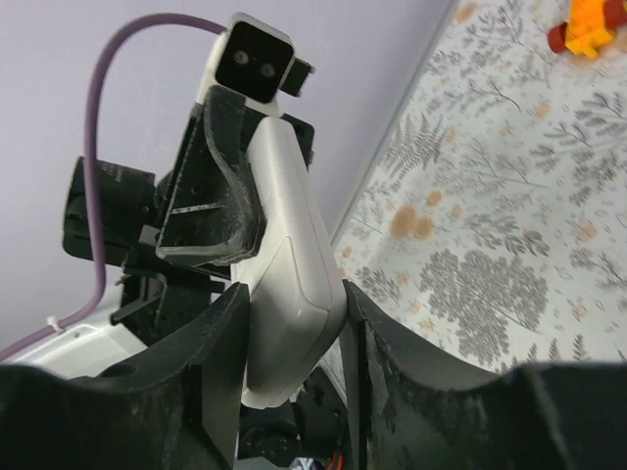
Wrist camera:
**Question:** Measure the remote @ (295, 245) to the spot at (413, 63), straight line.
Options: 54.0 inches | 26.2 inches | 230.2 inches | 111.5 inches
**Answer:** 26.2 inches

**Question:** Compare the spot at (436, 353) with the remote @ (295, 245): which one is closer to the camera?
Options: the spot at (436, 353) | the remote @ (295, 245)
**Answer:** the spot at (436, 353)

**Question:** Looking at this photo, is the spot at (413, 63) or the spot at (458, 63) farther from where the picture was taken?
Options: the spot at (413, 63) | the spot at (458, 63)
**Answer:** the spot at (413, 63)

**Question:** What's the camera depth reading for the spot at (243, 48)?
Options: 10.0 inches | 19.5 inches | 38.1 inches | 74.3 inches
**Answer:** 10.0 inches

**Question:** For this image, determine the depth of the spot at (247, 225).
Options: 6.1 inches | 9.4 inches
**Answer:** 6.1 inches

